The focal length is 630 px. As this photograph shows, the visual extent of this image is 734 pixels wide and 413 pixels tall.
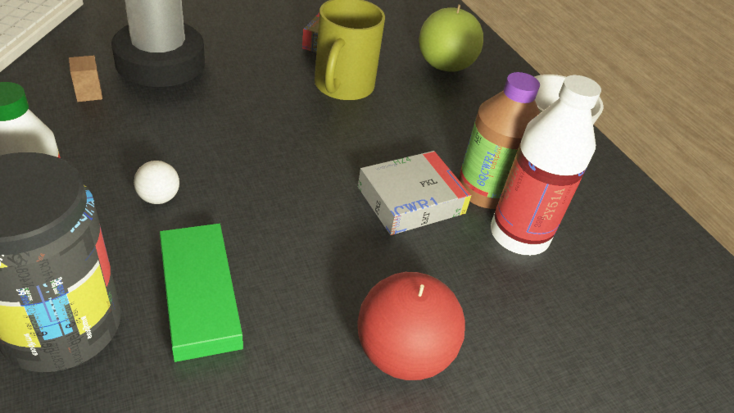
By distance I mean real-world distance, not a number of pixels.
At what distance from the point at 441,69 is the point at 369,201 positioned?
0.261m

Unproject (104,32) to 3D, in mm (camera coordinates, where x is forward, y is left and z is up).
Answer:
(788, 327, 217)

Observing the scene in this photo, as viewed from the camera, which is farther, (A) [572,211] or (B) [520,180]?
(A) [572,211]

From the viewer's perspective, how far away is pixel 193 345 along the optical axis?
47.0 cm

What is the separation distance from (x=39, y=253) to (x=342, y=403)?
0.232 metres

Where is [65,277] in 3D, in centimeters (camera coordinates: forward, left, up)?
(40.1, 19.1, -4.5)

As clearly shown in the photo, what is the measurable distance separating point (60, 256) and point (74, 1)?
1.785 feet

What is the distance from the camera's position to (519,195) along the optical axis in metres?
0.564

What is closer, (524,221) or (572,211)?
(524,221)

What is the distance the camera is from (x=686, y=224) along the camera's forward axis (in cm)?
66.3

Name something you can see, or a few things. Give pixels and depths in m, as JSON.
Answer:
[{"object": "bottle", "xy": [547, 170], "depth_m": 0.532}, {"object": "block", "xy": [85, 78], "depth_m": 0.669}, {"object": "ball", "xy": [156, 182], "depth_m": 0.565}]

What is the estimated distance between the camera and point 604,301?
1.880 feet

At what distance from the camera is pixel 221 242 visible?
1.773ft

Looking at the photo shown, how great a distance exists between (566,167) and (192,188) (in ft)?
1.133

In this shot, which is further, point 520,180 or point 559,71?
point 559,71

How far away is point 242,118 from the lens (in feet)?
2.293

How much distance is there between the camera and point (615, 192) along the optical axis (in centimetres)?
68.5

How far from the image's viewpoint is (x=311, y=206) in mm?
615
